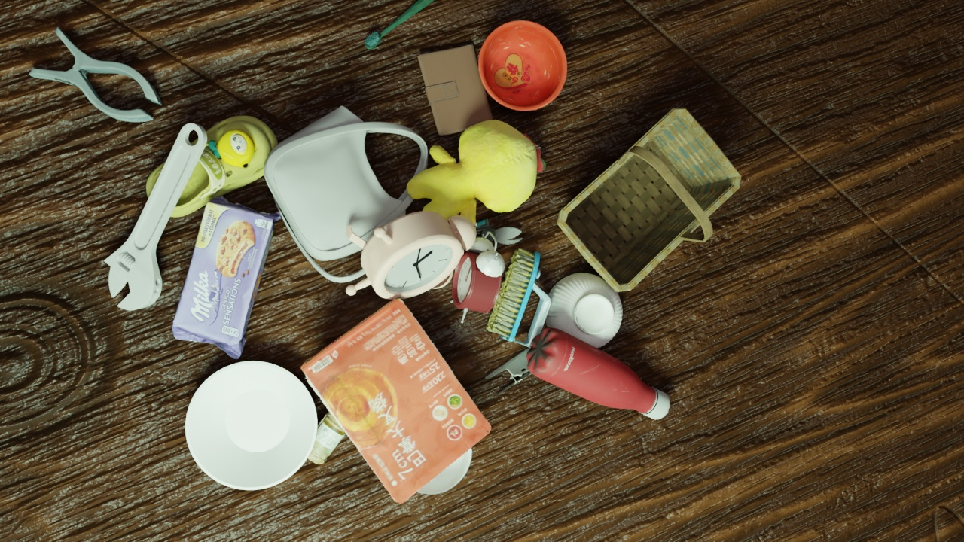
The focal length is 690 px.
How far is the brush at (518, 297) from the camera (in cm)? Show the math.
Edge pixels: (538, 252), (506, 341)
True size parallel to the image plane ~ 13.8 cm
Apparent size = sqrt((538 - 506)**2 + (341 - 252)**2) = 95 px
Depth = focal length * true size / apparent size = 690 * 13.8 / 95 = 100.2 cm
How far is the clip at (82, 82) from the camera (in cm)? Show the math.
Edge pixels: (41, 68), (141, 122)
True size parallel to the image plane ~ 15.3 cm
Apparent size = sqrt((141 - 41)**2 + (122 - 68)**2) = 114 px
Depth = focal length * true size / apparent size = 690 * 15.3 / 114 = 92.6 cm
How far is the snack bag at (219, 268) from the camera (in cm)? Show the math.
Edge pixels: (242, 205), (205, 342)
True size parallel to the image plane ~ 19.4 cm
Apparent size = sqrt((242 - 205)**2 + (342 - 205)**2) = 142 px
Depth = focal length * true size / apparent size = 690 * 19.4 / 142 = 94.3 cm
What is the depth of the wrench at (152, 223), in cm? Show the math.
Edge pixels: (187, 123), (129, 311)
True size parallel to the image plane ~ 25.8 cm
Apparent size = sqrt((187 - 129)**2 + (311 - 123)**2) = 197 px
Depth = focal length * true size / apparent size = 690 * 25.8 / 197 = 90.4 cm
